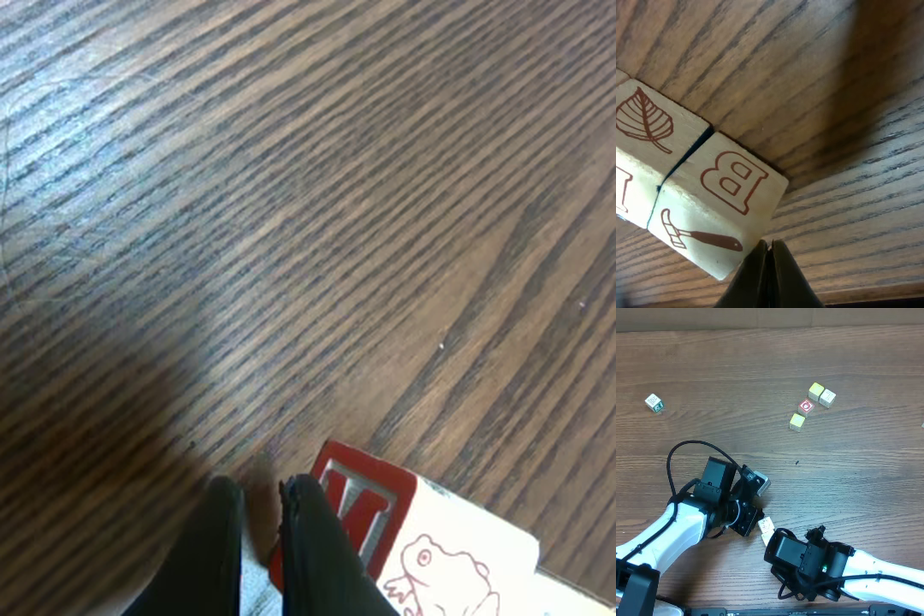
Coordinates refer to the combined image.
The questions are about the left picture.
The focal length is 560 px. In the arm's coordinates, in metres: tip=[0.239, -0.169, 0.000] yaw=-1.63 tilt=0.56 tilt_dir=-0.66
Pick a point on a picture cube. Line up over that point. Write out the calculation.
Picture cube: at (442, 548)
Where the gripper would land: (227, 482)
Offset right in the picture: about 0.026 m
Offset up in the picture: about -0.003 m
Picture right, in the arm's axes = (cos(yaw), sin(yaw)) = (cos(-1.63), sin(-1.63)) = (-0.059, -0.998)
Picture up, in the arm's axes = (-sin(yaw), cos(yaw)) = (0.998, -0.059)
Move = offset right * picture right + offset up * picture up = 0.026 * (-0.059, -0.998) + (-0.003) * (0.998, -0.059) = (-0.005, -0.026) m
New position = tip + move = (0.239, -0.169) + (-0.005, -0.026) = (0.234, -0.195) m
Distance to move = sqrt((-0.005)^2 + (-0.026)^2) = 0.026 m
Lined up already (within 0.02 m)? 0.026 >= 0.02, so no
